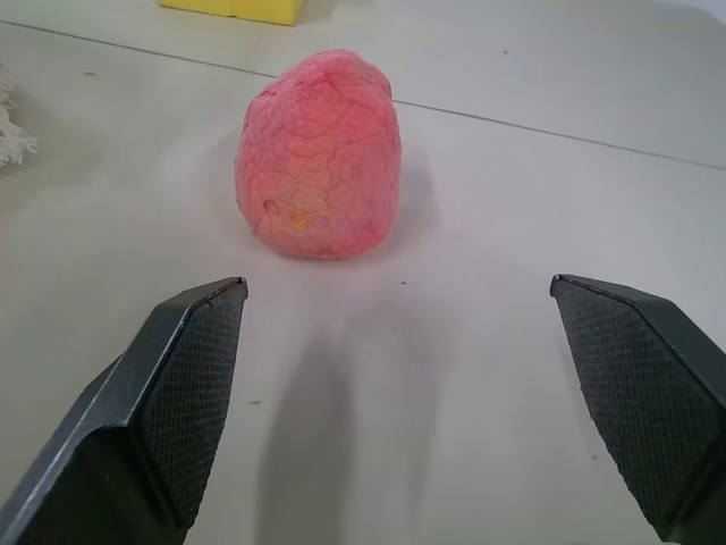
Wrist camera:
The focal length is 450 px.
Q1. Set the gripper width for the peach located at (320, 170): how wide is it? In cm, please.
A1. Approx. 5.4 cm

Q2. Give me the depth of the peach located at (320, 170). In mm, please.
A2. Approx. 138 mm

